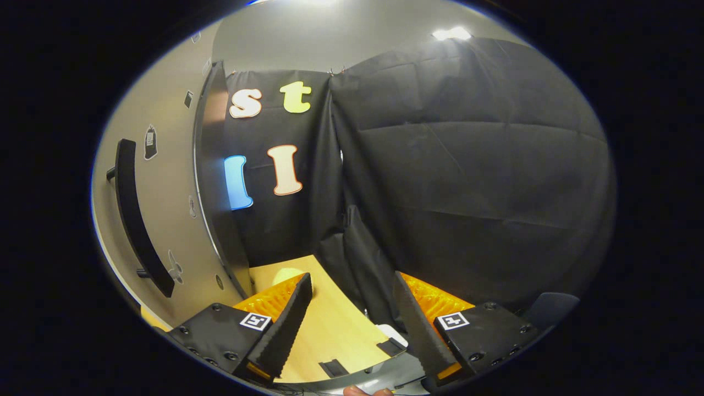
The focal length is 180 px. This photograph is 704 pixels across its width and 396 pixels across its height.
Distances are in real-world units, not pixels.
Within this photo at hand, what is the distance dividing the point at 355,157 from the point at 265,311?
796 millimetres

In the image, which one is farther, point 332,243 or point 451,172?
point 332,243

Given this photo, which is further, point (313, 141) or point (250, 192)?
point (313, 141)

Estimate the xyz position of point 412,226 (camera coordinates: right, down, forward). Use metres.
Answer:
(0.227, 0.107, 0.645)

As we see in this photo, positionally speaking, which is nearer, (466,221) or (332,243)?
(466,221)

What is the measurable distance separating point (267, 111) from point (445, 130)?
32.93 inches

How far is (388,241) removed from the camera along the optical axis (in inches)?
30.06

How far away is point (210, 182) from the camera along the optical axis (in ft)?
1.074

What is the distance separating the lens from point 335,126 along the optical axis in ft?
2.873

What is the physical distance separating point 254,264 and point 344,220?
581mm

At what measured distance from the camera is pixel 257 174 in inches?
29.99

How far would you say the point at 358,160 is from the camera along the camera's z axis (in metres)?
0.797

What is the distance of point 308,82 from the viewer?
0.827m

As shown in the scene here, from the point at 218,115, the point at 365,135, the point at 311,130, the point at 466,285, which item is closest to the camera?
the point at 218,115

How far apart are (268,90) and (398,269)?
125.3 centimetres

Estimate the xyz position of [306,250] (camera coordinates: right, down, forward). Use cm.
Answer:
(-27.6, 32.8, 99.9)

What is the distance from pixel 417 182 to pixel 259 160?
2.357ft

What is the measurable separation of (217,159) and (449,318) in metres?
0.606

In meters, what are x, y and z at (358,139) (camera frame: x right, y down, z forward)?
(0.027, -0.320, 0.760)

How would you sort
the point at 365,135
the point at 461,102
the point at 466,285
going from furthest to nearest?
the point at 365,135
the point at 466,285
the point at 461,102

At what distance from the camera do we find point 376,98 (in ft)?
2.135

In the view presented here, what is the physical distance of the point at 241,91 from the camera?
0.610m

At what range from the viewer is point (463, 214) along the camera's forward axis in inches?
19.60
